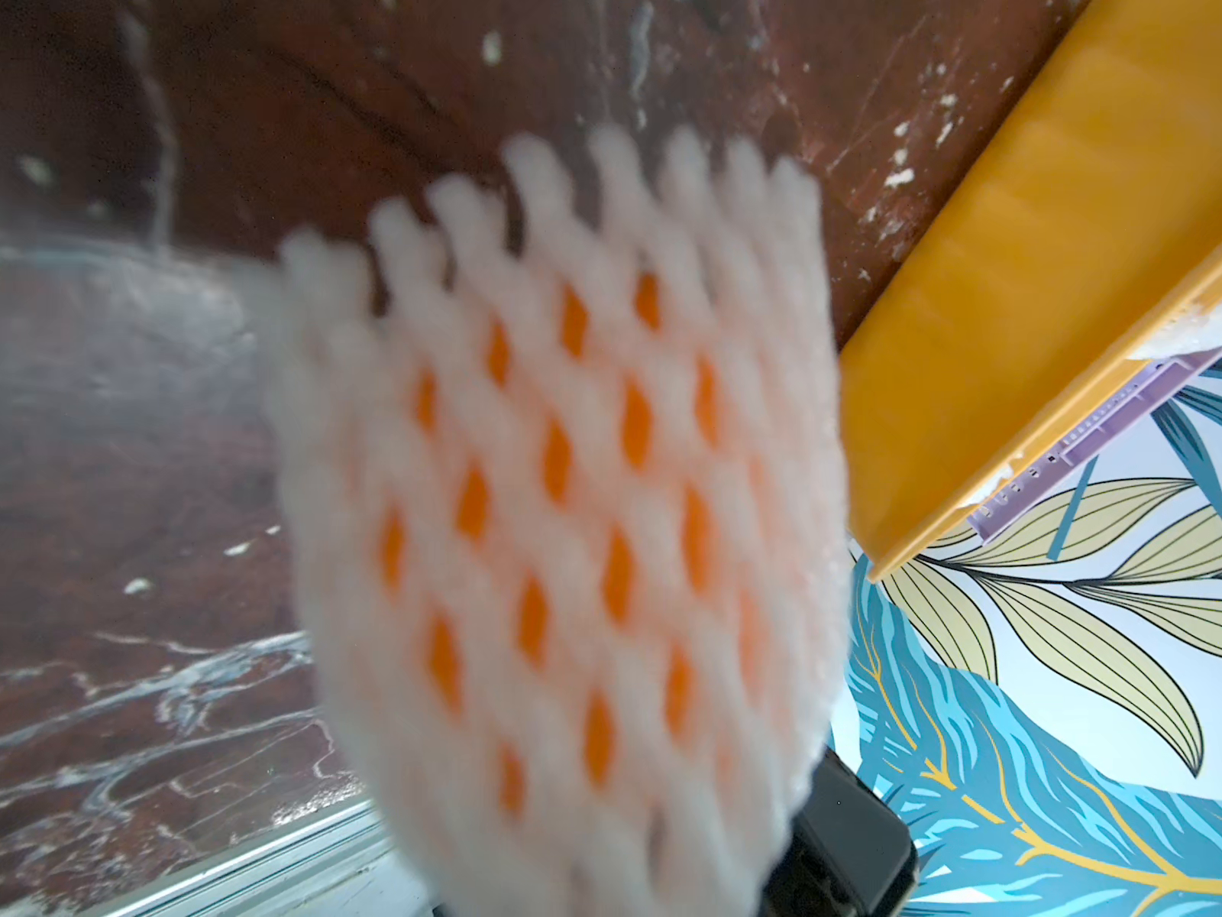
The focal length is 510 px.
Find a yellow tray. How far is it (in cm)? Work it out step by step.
Position in the image: (1133, 192)
Edges: (977, 161), (1165, 320)
Apparent span = sqrt((1165 - 977)^2 + (320 - 161)^2) = 246 px
Physical span ≈ 6.3 cm
Distance = focal length * physical span / apparent span = 510 * 6.3 / 246 = 13.1 cm
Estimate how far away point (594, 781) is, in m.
0.064
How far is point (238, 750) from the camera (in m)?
0.148
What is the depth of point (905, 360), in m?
0.167
